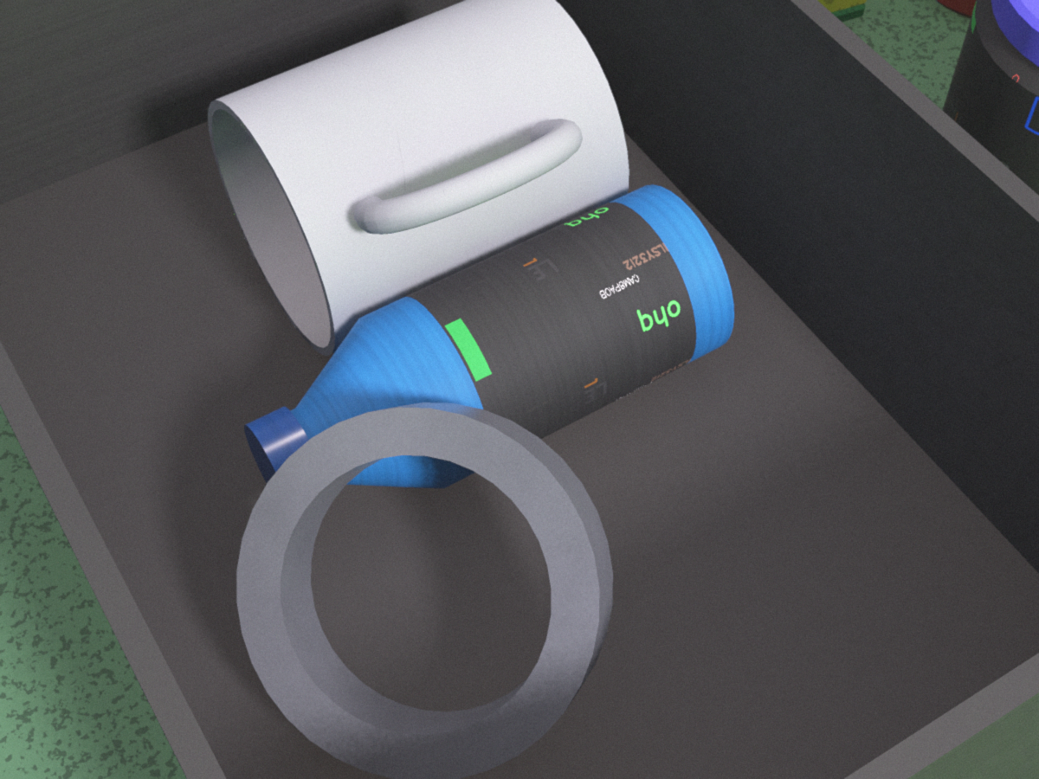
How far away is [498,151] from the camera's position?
1.508 ft

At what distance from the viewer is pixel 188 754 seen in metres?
0.30

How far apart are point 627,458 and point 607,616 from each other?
9.1cm

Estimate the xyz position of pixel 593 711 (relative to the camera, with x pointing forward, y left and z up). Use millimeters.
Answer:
(429, -22, -94)

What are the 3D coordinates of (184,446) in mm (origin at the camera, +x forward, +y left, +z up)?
(485, 111, -19)

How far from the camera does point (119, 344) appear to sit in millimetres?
511

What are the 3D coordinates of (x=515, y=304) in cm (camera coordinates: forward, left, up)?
(44.4, 0.1, 2.6)

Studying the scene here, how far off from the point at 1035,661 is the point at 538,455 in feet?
0.45

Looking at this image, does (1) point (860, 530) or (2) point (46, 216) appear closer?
(1) point (860, 530)

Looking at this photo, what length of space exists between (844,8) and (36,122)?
0.33 meters

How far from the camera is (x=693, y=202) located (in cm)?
54.8

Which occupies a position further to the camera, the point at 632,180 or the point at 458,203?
the point at 632,180

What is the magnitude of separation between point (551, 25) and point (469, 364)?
0.12 m

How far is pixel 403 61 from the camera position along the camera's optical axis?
0.46 metres

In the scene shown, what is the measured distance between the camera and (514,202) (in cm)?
46.8

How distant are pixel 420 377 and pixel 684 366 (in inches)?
4.45

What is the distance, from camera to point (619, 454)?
0.48m

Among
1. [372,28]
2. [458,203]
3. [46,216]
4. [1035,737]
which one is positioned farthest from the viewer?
[372,28]

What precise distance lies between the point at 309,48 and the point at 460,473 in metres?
0.22

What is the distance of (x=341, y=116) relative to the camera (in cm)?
44.8

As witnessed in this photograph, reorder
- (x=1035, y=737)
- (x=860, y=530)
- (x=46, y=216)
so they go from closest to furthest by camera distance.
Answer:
(x=1035, y=737) → (x=860, y=530) → (x=46, y=216)

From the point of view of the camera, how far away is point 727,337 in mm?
480

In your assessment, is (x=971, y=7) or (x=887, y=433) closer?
(x=887, y=433)
